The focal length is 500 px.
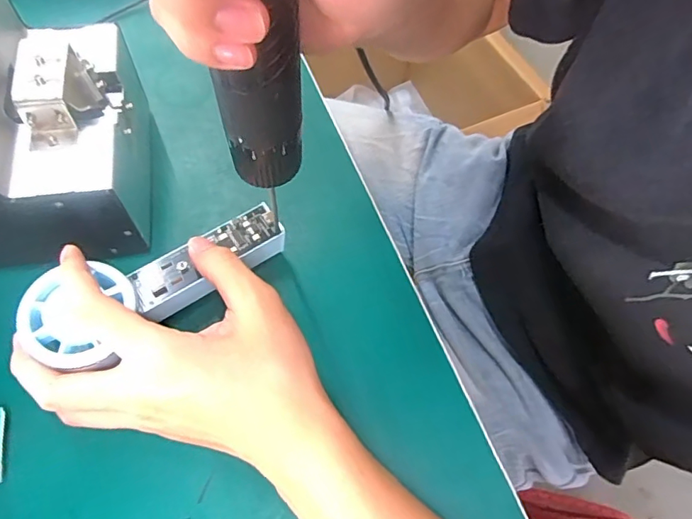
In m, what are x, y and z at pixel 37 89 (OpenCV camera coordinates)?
(-0.160, -0.088, 0.247)

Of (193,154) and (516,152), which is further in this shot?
(516,152)

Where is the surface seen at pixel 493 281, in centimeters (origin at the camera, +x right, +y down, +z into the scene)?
(13.5, 2.1, 47.8)

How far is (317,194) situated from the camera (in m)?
0.339

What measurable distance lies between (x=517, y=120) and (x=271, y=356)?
77.2cm

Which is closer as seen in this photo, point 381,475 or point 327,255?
point 381,475

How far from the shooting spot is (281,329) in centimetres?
25.0

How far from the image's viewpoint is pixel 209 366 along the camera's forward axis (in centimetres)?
23.4

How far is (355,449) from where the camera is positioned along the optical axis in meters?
0.242

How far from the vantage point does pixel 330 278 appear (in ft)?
1.109

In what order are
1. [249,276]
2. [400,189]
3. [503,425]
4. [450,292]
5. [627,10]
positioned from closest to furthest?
1. [249,276]
2. [627,10]
3. [503,425]
4. [450,292]
5. [400,189]

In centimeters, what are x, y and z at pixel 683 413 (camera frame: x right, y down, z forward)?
(19.1, 8.8, 30.4)

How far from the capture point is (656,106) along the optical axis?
0.277m

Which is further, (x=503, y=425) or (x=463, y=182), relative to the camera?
(x=463, y=182)

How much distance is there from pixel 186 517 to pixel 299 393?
0.331 ft

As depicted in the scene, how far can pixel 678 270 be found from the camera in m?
0.276

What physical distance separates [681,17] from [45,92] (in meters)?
0.320

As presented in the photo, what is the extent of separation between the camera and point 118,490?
0.887ft

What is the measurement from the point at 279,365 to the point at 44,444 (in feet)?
0.503

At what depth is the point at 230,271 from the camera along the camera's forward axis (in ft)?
0.857

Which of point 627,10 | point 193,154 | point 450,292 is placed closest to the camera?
point 627,10

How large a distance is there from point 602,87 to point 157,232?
0.979 feet
